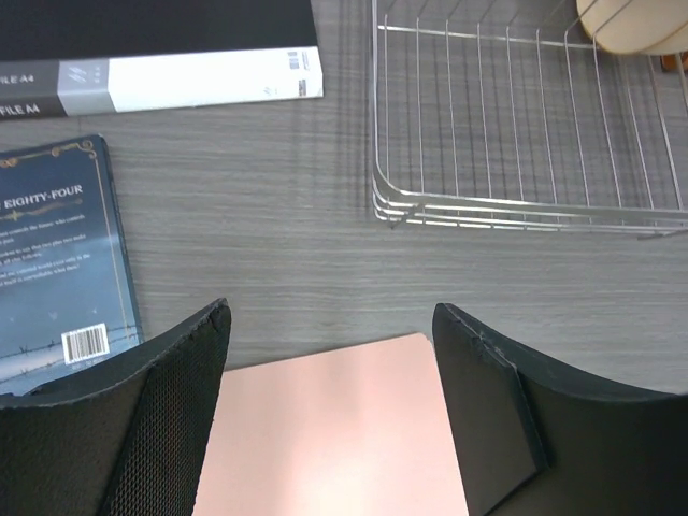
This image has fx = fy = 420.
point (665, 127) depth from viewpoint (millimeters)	424
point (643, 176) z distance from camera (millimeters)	407
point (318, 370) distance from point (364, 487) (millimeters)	90
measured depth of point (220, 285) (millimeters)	343
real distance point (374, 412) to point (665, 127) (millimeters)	407
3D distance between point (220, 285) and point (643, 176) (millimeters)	410
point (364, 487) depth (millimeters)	303
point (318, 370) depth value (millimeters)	326
